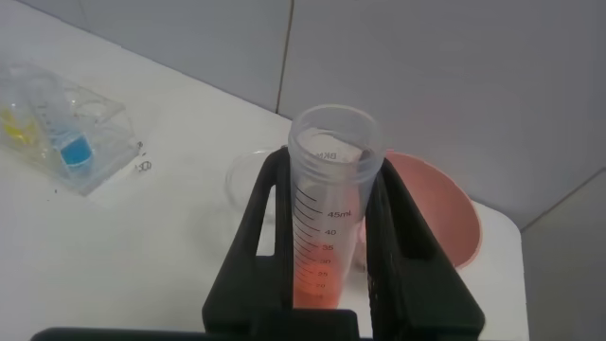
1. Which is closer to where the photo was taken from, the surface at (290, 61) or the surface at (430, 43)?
The surface at (430, 43).
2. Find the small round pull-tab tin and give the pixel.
Not visible.
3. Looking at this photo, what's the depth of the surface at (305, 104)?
45.7 cm.
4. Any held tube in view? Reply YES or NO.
YES.
